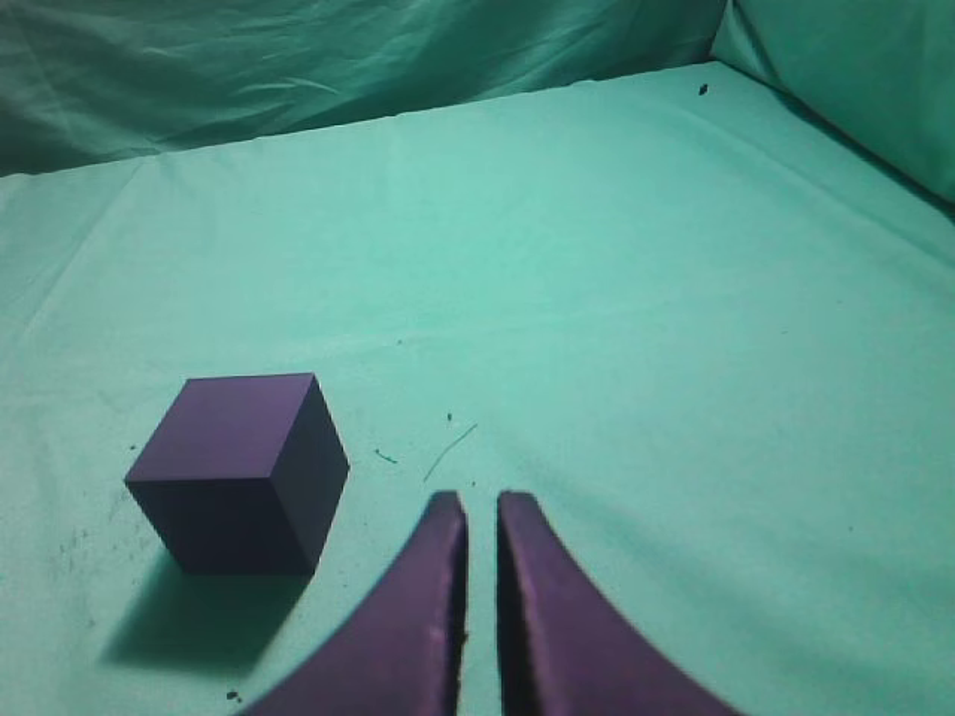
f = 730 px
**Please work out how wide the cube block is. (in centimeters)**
8.7

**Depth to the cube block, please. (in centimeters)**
24.6

